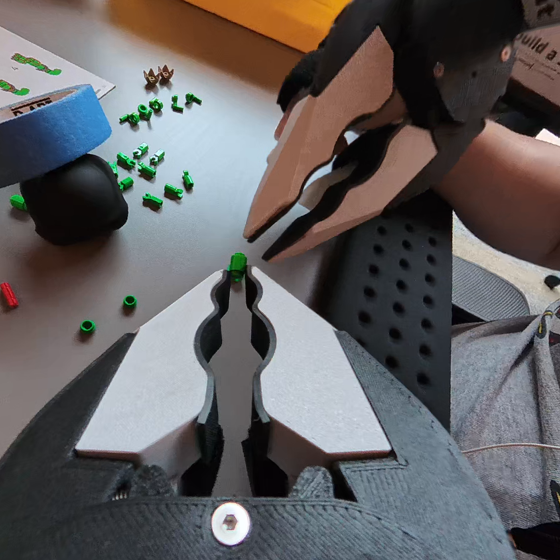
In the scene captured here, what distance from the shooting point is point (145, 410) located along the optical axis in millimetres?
67

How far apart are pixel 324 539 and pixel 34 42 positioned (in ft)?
1.32

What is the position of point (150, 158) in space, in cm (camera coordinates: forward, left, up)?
(24.6, 10.3, 9.4)

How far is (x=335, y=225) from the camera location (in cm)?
16.2

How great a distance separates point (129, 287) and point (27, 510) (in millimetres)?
156

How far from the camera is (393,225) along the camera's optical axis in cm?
27.7

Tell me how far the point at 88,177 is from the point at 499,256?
187.9 cm

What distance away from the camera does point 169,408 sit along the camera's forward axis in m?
0.07

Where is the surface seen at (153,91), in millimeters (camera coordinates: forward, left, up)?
(295, 119, 172)

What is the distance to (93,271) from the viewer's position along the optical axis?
18.7cm

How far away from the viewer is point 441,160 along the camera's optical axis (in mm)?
184

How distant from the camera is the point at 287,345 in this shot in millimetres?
91

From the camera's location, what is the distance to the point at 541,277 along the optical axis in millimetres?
1683

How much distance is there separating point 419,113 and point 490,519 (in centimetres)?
17.6

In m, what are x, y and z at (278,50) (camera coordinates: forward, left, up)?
(0.416, 0.007, 0.277)

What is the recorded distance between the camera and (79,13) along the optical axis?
0.32m
